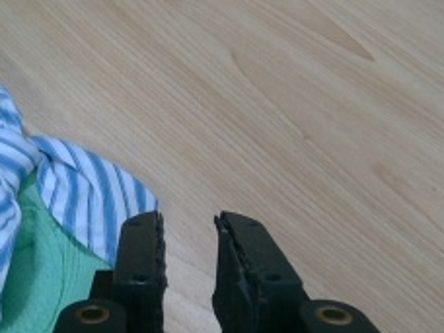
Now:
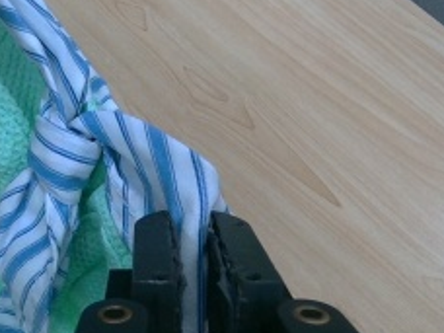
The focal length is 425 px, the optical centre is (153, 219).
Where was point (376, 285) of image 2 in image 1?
[425, 139]
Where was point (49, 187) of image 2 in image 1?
moved
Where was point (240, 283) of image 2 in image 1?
on the gripper
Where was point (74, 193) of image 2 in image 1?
moved
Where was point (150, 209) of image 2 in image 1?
moved
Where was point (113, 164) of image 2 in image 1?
moved
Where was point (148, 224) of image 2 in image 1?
on the gripper
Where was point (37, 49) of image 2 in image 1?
moved
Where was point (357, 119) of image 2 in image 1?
out of view
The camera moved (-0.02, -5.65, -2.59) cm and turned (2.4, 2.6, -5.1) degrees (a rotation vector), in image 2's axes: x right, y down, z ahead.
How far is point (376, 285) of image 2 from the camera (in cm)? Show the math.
In image 1: (425, 139)
Lens distortion: small
With the camera's turn undone = (425, 139) rotated by (-2.4, -2.6, 5.1) degrees = (402, 182)
Parallax in y = 182 - 285 = -103 px
Pixels from centre = 182 - 219 = -37 px
Depth = (focal length * move down - pixels from centre * move ahead) / parallax = (425 * (-5.65) - (-37) * (-2.59)) / (-103) = (-2401.25 - 95.83) / (-103) = -2497.08 / (-103) = 24.2 cm
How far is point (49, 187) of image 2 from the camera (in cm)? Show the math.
In image 1: it moved, so can't triangulate
Depth by eye: about 9.7 cm
